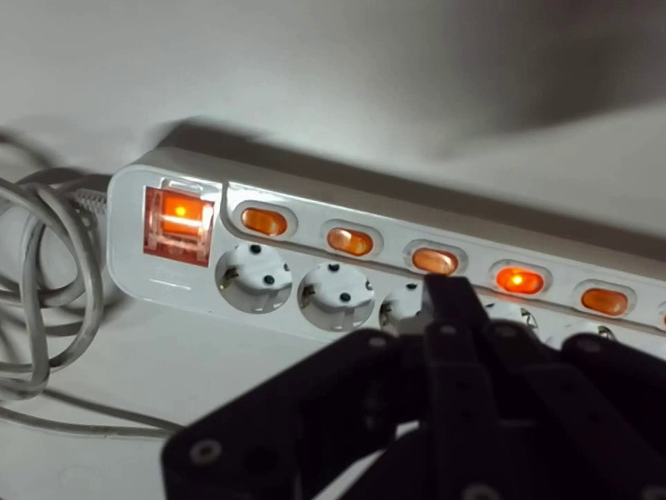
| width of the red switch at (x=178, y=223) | 3.2 cm |
